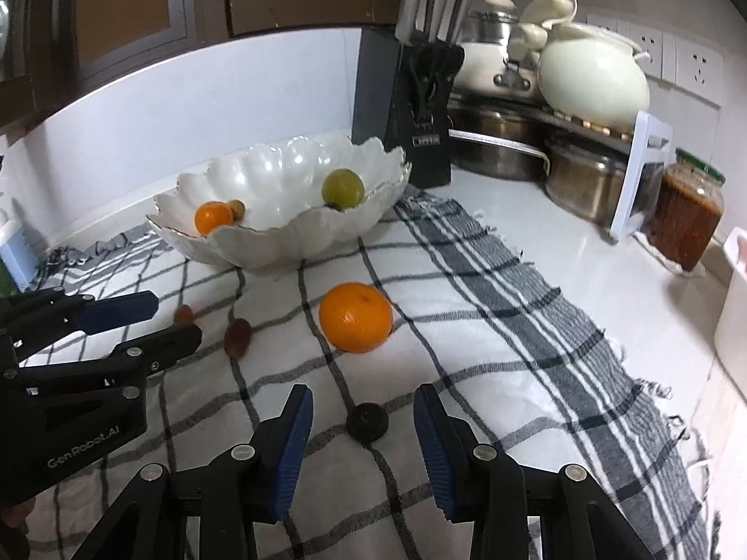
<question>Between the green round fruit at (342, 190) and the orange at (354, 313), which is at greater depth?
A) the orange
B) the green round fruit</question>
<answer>B</answer>
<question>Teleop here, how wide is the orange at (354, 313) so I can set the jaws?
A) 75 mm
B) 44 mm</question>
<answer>B</answer>
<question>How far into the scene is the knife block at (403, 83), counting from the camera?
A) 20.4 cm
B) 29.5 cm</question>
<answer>B</answer>
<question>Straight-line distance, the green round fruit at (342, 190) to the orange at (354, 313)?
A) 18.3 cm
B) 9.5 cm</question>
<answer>A</answer>
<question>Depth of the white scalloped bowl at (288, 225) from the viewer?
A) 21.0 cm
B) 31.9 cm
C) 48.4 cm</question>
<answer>A</answer>
